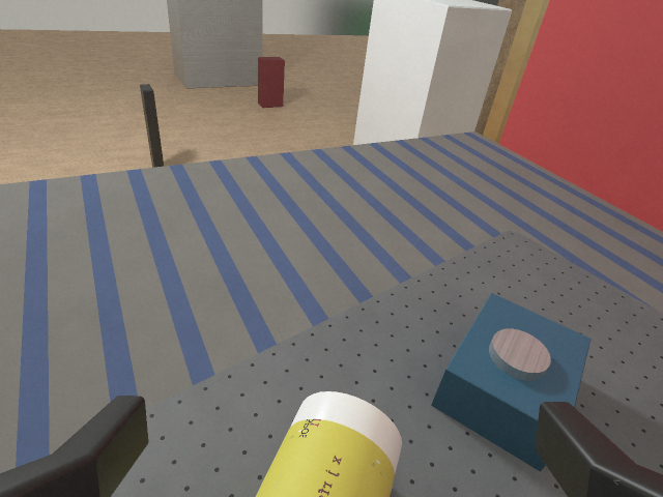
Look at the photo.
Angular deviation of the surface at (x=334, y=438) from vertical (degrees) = 84 deg
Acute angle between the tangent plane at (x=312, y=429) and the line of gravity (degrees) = 60 deg
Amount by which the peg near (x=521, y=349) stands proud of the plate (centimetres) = 0.7 cm
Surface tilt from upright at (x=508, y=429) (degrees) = 0 deg
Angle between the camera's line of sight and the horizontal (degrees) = 36 deg
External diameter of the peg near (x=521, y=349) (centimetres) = 3.1 cm
